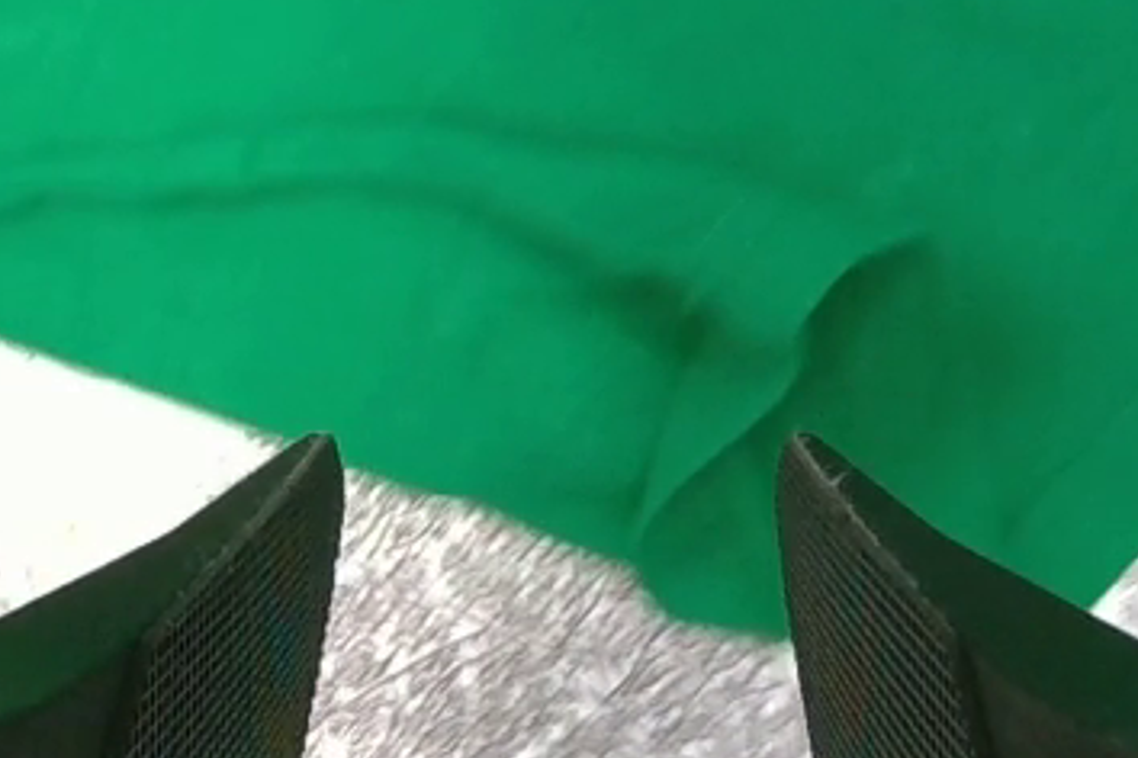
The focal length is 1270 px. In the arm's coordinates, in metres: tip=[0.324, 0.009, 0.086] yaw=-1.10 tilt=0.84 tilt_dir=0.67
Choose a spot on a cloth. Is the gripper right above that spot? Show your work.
Cloth: pixel (577, 14)
Going straight down, the gripper lands at: (641, 399)
Gap right in the image ≈ -0.013 m
Gap up in the image ≈ 0.065 m
Image right, in the arm's axes = (cos(yaw), sin(yaw)) = (cos(-1.10), sin(-1.10)) = (0.454, -0.891)
Image up, in the arm's axes = (-sin(yaw), cos(yaw)) = (0.891, 0.454)
Move = gap right * image right + gap up * image up = -0.013 * (0.454, -0.891) + 0.065 * (0.891, 0.454) = (0.052, 0.041) m
Goal = tip + move = (0.324, 0.009) + (0.052, 0.041) = (0.376, 0.050) m
Length of the move = sqrt(0.052^2 + 0.041^2) = 0.066 m
Lined up (within 0.02 m)? 0.066 >= 0.02, so no
